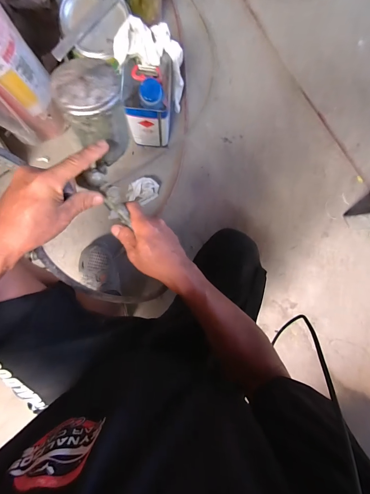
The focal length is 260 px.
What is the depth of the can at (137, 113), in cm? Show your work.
Opposite edges: (163, 54), (165, 146)
Physical size ≈ 23.6 cm
Apparent size = √((165 - 163)² + (146 - 54)²) = 92 px
Distance from the camera = focal length · physical size / apparent size = 260 · 23.6 / 92 = 66.7 cm
